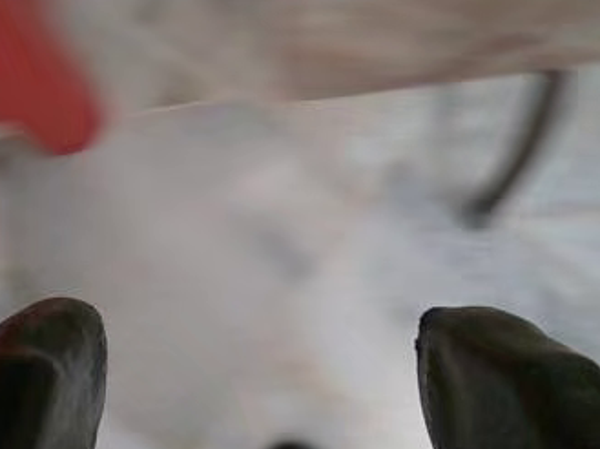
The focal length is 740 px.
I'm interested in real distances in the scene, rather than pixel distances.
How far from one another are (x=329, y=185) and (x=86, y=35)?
32.1 centimetres

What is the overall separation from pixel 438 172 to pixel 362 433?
24.4cm

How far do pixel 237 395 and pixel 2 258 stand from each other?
0.256 metres

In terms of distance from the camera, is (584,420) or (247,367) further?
(247,367)

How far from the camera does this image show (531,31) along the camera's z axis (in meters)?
0.392

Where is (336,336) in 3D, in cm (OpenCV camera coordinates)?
(3.2, 10.0, 64.9)

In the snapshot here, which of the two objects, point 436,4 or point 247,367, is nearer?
point 436,4

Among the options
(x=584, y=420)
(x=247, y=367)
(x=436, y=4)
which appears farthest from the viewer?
(x=247, y=367)

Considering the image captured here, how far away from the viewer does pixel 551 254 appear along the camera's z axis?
682 mm

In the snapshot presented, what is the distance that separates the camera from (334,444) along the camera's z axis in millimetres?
629

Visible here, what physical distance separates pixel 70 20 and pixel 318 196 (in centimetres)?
34.8

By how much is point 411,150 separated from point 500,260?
5.01 inches

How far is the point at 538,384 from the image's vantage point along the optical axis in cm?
7.3

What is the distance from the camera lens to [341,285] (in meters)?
0.660

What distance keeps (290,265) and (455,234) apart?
0.150 meters

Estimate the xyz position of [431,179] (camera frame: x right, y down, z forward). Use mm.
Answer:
(118, -39, 684)

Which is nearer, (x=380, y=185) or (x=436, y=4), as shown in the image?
(x=436, y=4)

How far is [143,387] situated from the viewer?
2.066ft

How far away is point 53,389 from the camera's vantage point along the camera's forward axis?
0.227ft

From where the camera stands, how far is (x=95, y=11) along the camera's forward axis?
0.794 metres

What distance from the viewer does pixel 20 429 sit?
0.204 feet

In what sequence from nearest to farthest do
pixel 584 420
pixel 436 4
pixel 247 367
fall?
pixel 584 420 < pixel 436 4 < pixel 247 367

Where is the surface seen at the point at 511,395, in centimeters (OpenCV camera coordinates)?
(2.1, 1.7, 7.5)
